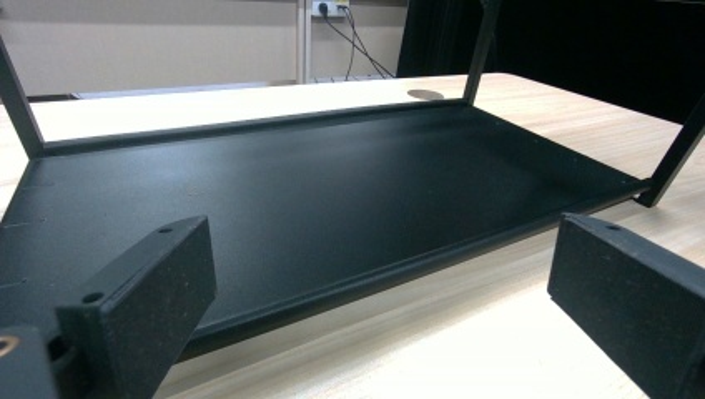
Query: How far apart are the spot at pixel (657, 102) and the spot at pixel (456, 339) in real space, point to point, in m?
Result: approximately 1.086m
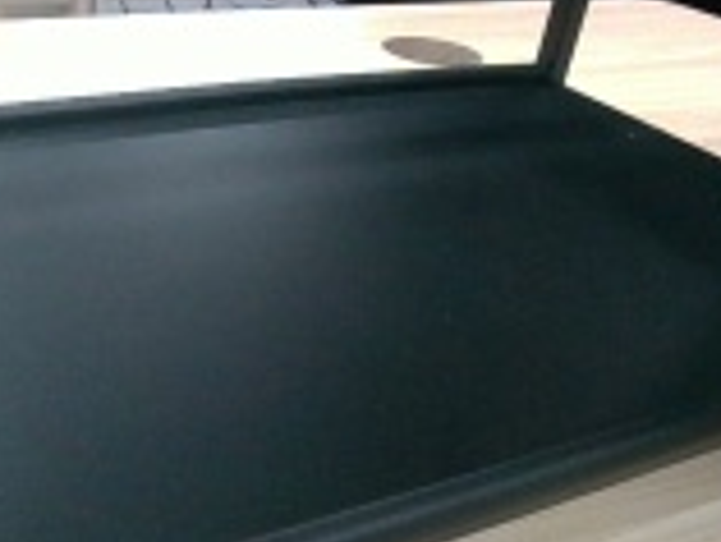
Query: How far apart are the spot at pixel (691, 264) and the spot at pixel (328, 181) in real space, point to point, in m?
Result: approximately 0.105m
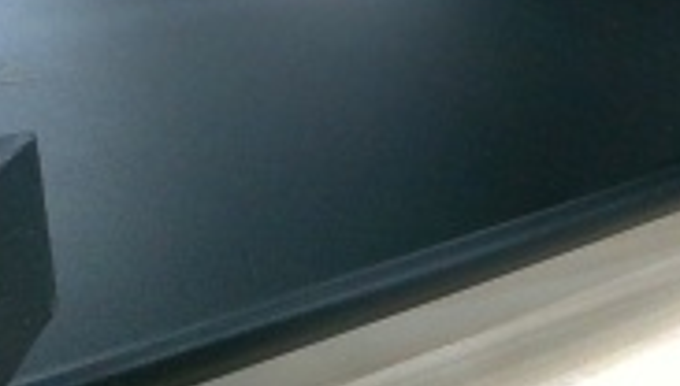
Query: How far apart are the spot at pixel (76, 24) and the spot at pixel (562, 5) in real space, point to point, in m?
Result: approximately 0.162m
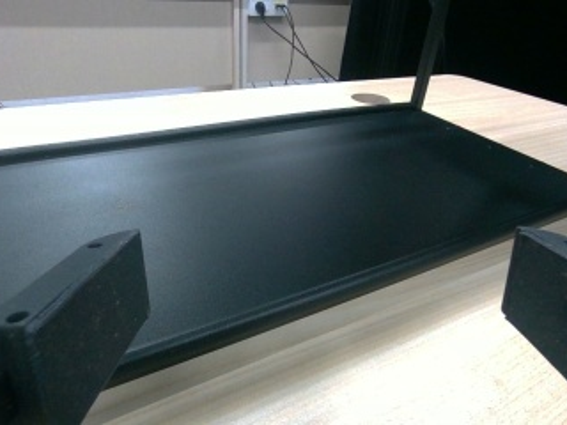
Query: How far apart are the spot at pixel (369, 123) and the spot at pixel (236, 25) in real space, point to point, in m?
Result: approximately 1.415m
